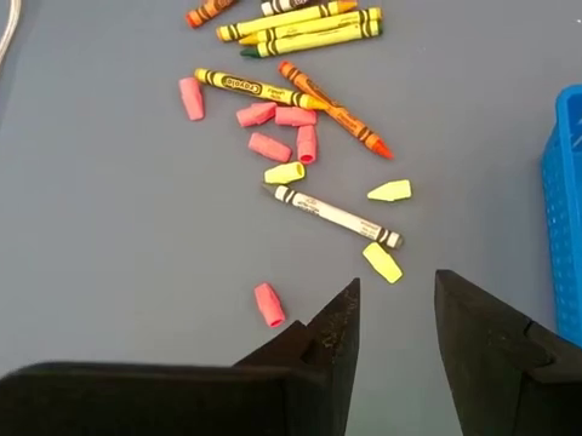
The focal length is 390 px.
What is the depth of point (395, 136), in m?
0.24
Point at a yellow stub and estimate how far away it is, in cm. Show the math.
Position in the image: (381, 260)
Endpoints: (367, 247), (398, 277)
Size in the image = √((398 − 367)² + (277 − 247)²) = 43 px
Actual size ≈ 2.5 cm
Distance from the camera = focal length × actual size ÷ size in the image = 390 × 2.5 ÷ 43 = 22.7 cm
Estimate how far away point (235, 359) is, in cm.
22.9
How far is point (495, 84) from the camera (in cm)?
23.7
